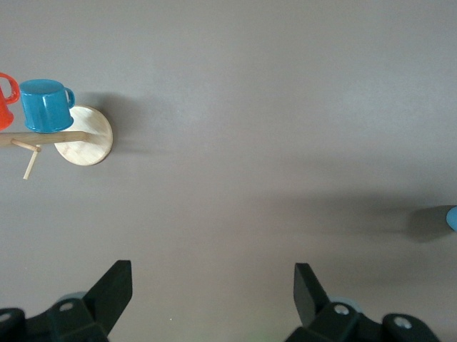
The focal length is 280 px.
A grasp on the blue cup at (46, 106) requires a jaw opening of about 0.090 m.
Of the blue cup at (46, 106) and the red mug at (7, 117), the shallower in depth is the red mug.
